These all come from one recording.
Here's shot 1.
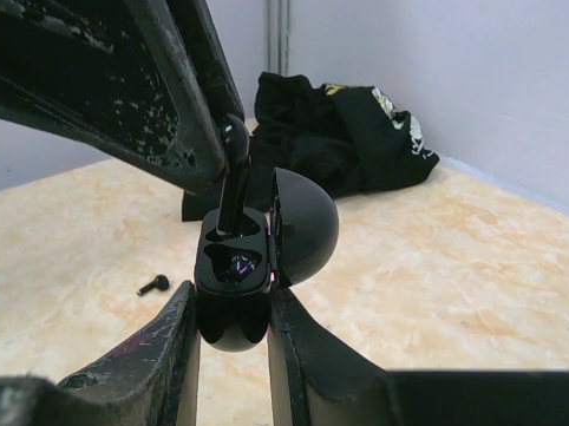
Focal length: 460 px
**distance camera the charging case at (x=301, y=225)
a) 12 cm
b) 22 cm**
a

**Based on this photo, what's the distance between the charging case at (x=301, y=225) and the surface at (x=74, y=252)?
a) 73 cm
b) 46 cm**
b

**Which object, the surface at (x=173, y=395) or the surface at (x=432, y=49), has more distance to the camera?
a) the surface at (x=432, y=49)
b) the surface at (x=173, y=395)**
a

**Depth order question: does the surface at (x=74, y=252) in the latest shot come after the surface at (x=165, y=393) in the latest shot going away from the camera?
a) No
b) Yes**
b

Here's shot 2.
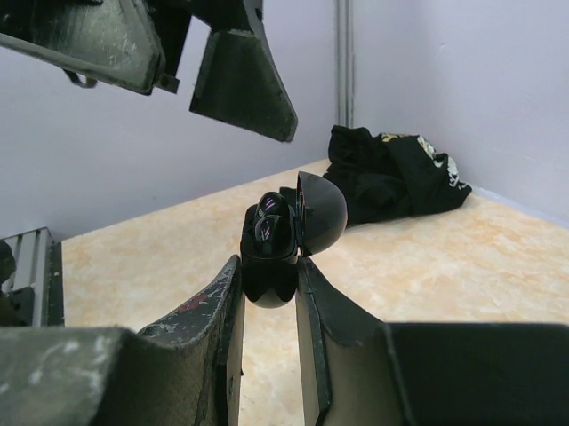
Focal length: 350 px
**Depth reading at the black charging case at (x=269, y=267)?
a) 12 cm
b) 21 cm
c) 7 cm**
a

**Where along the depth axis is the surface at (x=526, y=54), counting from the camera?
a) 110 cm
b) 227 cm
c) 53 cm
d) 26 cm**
c

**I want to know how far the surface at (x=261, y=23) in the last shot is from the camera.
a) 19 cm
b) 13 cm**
a

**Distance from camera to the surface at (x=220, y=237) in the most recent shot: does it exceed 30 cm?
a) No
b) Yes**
b

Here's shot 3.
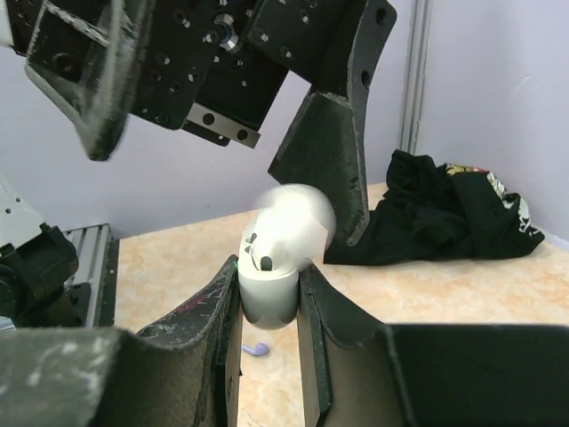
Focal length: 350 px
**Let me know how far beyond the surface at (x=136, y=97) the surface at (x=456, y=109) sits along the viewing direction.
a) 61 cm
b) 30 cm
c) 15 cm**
a

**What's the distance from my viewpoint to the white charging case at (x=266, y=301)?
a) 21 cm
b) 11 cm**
b

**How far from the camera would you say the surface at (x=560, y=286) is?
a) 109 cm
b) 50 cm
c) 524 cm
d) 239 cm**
b

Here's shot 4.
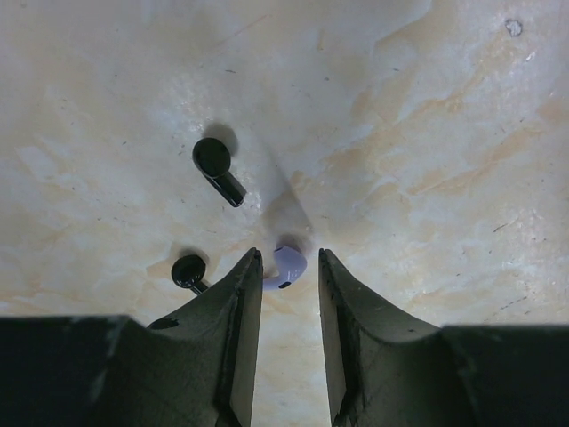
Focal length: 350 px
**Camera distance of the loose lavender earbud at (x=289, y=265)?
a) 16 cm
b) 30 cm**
a

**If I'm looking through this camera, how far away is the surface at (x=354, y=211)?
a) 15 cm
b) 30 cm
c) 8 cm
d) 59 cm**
a

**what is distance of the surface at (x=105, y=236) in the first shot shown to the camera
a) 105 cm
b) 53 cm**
b

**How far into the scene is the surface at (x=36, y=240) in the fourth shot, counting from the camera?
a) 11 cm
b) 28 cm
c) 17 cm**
c

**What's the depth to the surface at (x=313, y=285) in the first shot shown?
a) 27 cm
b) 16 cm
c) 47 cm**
c

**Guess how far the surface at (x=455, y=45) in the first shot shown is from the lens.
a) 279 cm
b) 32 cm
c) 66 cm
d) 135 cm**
c

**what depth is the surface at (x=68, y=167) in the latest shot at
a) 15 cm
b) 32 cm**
a

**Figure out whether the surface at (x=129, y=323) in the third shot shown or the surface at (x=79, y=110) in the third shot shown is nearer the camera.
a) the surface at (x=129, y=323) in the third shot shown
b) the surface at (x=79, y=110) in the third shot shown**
b

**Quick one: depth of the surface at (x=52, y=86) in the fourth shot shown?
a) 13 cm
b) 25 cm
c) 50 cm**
a

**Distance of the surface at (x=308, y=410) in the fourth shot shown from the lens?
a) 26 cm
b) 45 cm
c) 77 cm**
a

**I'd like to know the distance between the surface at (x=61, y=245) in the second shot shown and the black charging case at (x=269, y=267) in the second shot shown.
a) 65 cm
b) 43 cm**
a

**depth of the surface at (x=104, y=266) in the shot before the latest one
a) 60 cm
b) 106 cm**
a

